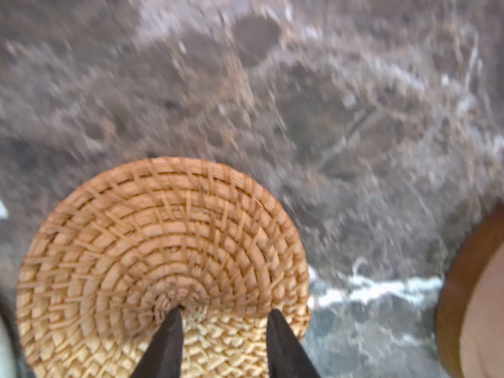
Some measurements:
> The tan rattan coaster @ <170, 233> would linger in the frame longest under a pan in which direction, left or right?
left
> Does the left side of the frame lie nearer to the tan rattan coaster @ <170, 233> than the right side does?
yes
